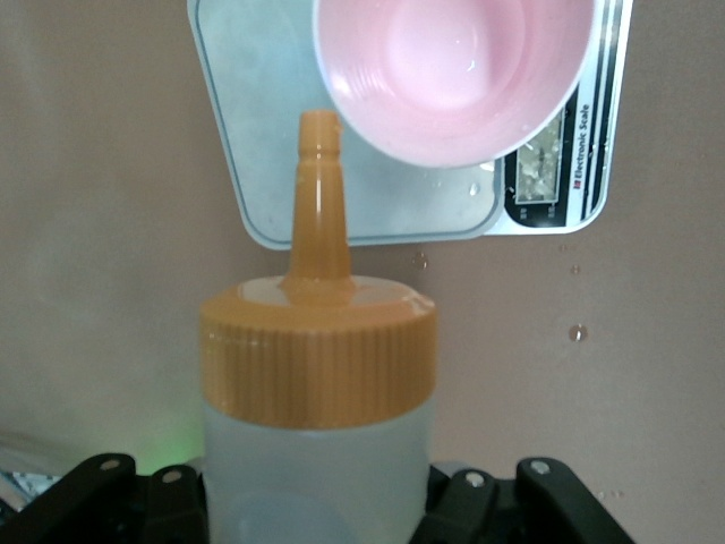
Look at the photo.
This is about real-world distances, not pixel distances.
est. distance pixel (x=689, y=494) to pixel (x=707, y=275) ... 18.5 centimetres
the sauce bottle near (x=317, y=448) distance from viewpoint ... 8.6 centimetres
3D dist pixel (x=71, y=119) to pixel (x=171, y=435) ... 29.2 centimetres
